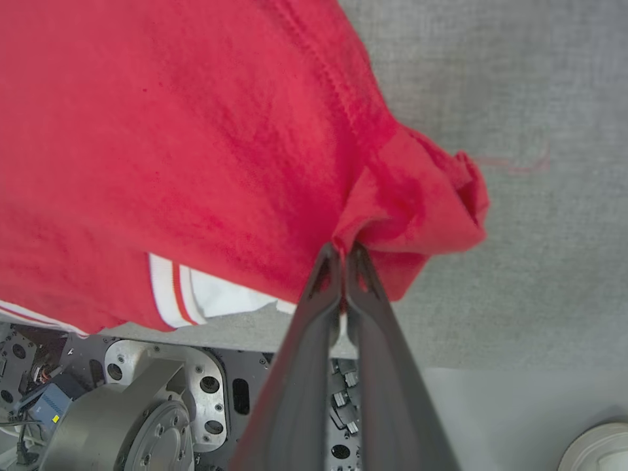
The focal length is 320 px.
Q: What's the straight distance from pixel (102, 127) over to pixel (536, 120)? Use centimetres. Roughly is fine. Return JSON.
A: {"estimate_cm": 17}
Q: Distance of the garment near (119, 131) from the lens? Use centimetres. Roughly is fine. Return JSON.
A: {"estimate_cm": 13}
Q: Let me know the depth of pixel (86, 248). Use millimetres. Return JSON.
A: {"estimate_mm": 161}
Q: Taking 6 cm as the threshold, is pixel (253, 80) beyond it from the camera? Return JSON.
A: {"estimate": true}
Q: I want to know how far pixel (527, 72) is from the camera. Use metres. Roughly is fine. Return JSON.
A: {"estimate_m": 0.10}
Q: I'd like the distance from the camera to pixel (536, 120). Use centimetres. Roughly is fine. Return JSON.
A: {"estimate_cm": 11}
